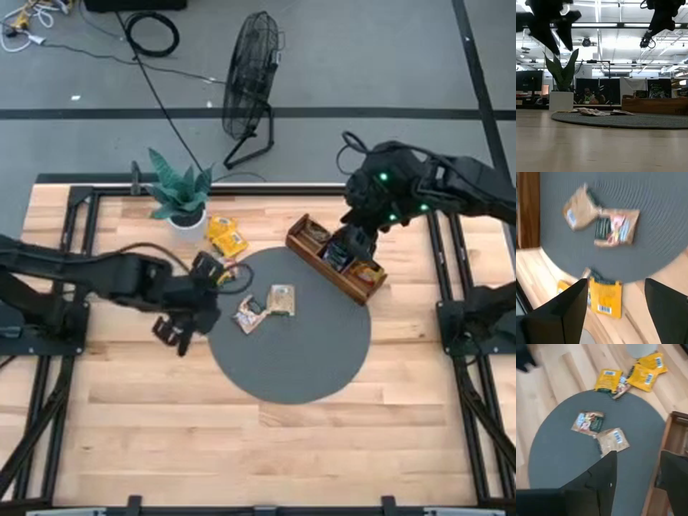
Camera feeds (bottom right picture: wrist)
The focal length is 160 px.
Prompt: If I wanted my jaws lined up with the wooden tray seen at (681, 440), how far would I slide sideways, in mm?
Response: right by 119 millimeters

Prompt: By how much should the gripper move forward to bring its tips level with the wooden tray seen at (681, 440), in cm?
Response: 23.0 centimeters

